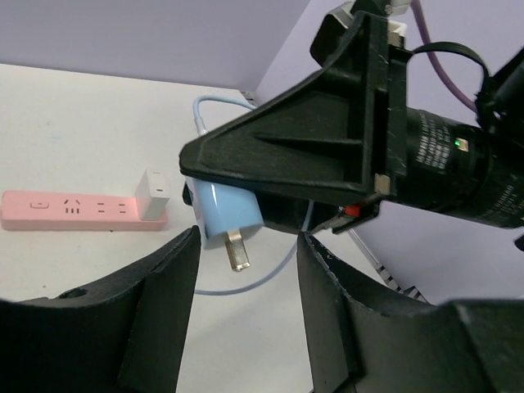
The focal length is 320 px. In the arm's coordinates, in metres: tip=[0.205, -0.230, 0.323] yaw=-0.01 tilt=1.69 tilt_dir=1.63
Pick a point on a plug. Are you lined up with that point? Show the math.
Plug: pixel (228, 214)
Going straight down, the gripper lands at: (248, 236)
Error right in the image ~ -0.015 m
Error up in the image ~ -0.001 m
Image right, in the arm's axes = (cos(yaw), sin(yaw)) = (cos(-0.01), sin(-0.01)) = (1.000, -0.010)
Image up, in the arm's axes = (-sin(yaw), cos(yaw)) = (0.010, 1.000)
Move = error right * image right + error up * image up = -0.015 * (1.000, -0.010) + (-0.001) * (0.010, 1.000) = (-0.015, -0.001) m
Goal = tip + move = (0.205, -0.230) + (-0.015, -0.001) = (0.190, -0.231) m
Distance to move = sqrt((-0.015)**2 + (-0.001)**2) = 0.015 m
Lined up (within 0.02 m)? 0.015 < 0.02, so yes
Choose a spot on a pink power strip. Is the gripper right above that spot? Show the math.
Pink power strip: pixel (28, 210)
Going straight down, the gripper lands at: (248, 236)
Error right in the image ~ -0.159 m
Error up in the image ~ 0.174 m
Image right, in the arm's axes = (cos(yaw), sin(yaw)) = (cos(-0.01), sin(-0.01)) = (1.000, -0.010)
Image up, in the arm's axes = (-sin(yaw), cos(yaw)) = (0.010, 1.000)
Move = error right * image right + error up * image up = -0.159 * (1.000, -0.010) + 0.174 * (0.010, 1.000) = (-0.157, 0.176) m
Goal = tip + move = (0.205, -0.230) + (-0.157, 0.176) = (0.048, -0.054) m
Distance to move = sqrt((-0.157)**2 + 0.176**2) = 0.236 m
Lined up (within 0.02 m)? 0.236 >= 0.02, so no
